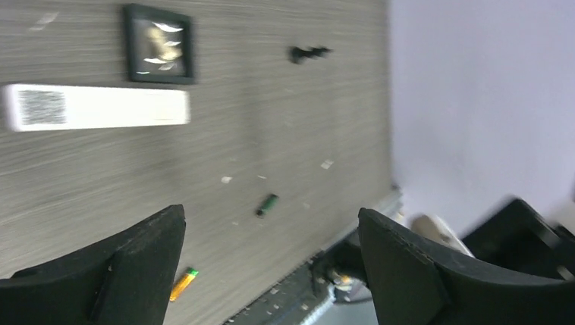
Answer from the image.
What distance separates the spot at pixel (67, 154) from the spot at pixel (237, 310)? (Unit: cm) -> 30.6 centimeters.
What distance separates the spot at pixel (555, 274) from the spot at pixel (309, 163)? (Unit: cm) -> 36.7 centimeters.
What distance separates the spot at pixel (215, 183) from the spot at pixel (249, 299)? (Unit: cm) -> 19.1 centimeters.
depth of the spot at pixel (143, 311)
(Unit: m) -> 0.098 meters.
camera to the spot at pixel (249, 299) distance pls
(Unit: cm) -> 47.4 centimeters.
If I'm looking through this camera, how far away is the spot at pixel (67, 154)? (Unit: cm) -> 27.9 centimeters.
